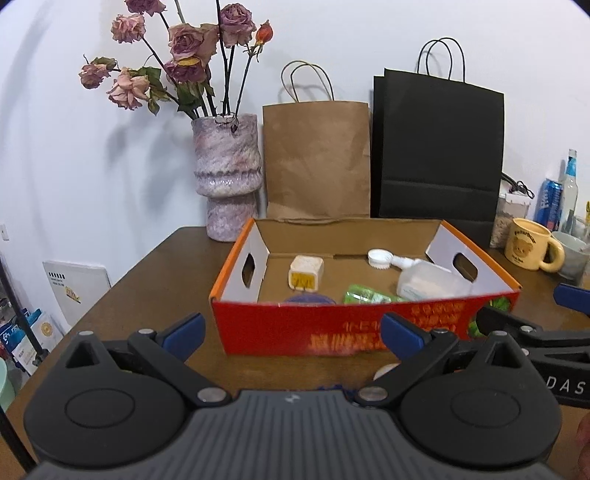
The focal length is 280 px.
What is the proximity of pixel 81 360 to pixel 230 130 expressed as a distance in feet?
1.483

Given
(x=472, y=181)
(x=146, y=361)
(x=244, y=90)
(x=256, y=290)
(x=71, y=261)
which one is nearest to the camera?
(x=146, y=361)

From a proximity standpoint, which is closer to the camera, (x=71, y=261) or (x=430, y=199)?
(x=430, y=199)

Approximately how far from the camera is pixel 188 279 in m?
0.415

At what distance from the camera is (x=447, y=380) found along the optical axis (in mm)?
59

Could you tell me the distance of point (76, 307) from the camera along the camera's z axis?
0.859 m

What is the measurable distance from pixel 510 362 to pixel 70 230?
1.081 metres

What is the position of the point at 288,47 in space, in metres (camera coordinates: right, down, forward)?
(-0.011, -0.424, 0.475)

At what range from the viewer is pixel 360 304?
0.233 meters

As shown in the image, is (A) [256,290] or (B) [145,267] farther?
(B) [145,267]

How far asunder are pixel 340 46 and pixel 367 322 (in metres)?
0.541

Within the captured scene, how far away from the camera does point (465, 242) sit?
362 mm

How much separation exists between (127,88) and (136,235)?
47.5 centimetres

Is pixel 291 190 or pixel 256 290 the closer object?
pixel 256 290

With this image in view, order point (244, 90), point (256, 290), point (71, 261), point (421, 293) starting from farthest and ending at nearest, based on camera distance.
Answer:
point (71, 261), point (244, 90), point (256, 290), point (421, 293)

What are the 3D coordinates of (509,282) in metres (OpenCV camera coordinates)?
(0.258, 0.043, 0.252)

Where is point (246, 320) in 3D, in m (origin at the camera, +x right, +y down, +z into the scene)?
(-0.044, 0.068, 0.245)

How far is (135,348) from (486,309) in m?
0.190

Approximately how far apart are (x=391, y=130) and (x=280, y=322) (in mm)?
376

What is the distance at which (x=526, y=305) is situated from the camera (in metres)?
0.310

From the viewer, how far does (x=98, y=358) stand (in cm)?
6.6

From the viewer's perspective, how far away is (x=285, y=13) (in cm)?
43.7

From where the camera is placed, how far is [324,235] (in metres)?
0.461
